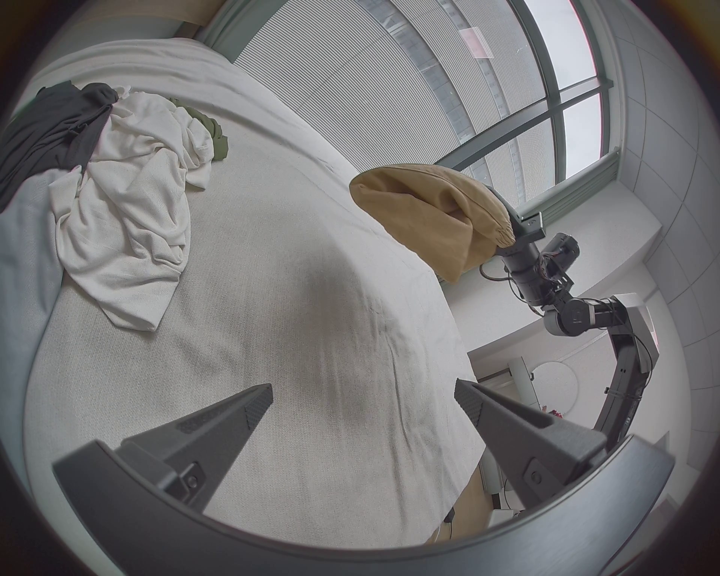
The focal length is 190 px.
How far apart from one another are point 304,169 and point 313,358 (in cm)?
45.3

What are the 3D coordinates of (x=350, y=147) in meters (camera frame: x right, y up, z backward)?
(-0.059, 0.863, -1.031)

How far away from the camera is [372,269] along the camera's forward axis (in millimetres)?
470

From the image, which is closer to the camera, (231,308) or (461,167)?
(231,308)

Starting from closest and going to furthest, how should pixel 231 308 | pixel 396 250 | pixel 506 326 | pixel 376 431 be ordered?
pixel 231 308, pixel 376 431, pixel 396 250, pixel 506 326

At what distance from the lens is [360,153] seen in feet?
3.520

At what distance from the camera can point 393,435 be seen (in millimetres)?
250

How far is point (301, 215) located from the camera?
33.8 cm

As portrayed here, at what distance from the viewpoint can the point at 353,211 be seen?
21.80 inches

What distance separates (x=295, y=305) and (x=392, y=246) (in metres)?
0.544

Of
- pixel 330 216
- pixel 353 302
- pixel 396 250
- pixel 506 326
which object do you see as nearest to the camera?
pixel 353 302

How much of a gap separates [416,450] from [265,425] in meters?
0.269

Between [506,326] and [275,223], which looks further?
[506,326]

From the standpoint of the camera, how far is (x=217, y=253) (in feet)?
0.594

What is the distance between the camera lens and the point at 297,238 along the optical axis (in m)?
0.302

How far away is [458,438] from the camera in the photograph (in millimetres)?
400

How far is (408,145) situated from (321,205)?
3.519ft

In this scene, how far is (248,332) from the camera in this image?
0.175 m

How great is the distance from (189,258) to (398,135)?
1.328m

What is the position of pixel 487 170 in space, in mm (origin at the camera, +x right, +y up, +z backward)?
(955, 886, -1147)

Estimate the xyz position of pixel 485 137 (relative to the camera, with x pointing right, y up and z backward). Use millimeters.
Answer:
(861, 1038, -975)

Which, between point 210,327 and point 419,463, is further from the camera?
point 419,463

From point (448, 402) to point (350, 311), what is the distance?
38.9 cm
